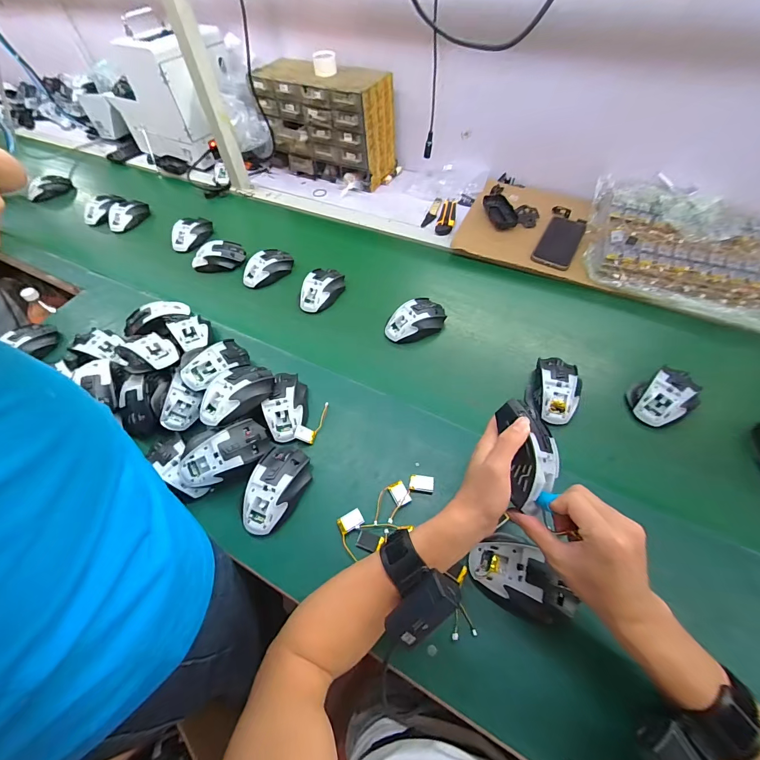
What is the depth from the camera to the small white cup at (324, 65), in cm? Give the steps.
Opposite edges: (324, 50), (325, 78)
Physical span across the line of sight ≈ 6.7 cm
Span in pixels = sqrt((325 - 324)^2 + (78 - 50)^2) = 28 px
Focal length ≈ 350 px
Depth = focal length * physical span / span in pixels = 350 * 6.7 / 28 = 83.8 cm
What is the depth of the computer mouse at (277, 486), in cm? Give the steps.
Opposite edges: (299, 448), (248, 533)
Physical span across the line of sight ≈ 13.3 cm
Span in pixels = sqrt((299 - 248)^2 + (533 - 448)^2) = 99 px
Depth = focal length * physical span / span in pixels = 350 * 13.3 / 99 = 47.0 cm
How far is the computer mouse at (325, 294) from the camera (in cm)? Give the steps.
Opposite edges: (300, 289), (345, 289)
Physical span across the line of sight ≈ 9.1 cm
Span in pixels = 345 - 300 = 45 px
Depth = focal length * physical span / span in pixels = 350 * 9.1 / 45 = 70.8 cm
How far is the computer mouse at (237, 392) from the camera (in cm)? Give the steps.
Opposite edges: (199, 410), (275, 378)
Physical span across the line of sight ≈ 12.1 cm
Span in pixels = sqrt((275 - 199)^2 + (410 - 378)^2) = 82 px
Depth = focal length * physical span / span in pixels = 350 * 12.1 / 82 = 51.6 cm
